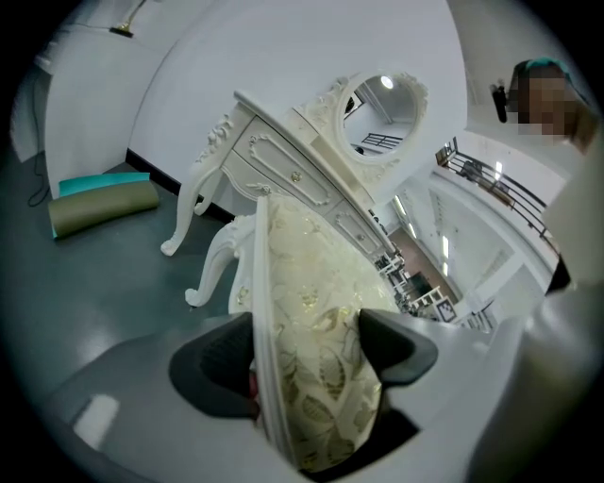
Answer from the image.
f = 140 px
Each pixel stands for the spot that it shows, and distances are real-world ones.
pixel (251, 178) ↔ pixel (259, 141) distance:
10.9 centimetres.
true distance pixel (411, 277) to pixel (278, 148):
761.4 centimetres.
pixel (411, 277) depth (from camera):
570.7 centimetres.
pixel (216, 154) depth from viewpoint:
34.2 centimetres.
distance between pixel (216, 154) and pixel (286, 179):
22.7 centimetres.
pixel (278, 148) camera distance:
34.6 centimetres.
